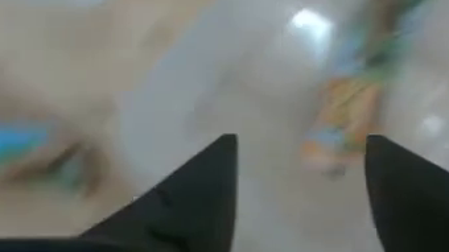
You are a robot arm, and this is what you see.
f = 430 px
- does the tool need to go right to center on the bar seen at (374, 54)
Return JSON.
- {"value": true}
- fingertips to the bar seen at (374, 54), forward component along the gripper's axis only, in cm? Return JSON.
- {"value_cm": 15.0}
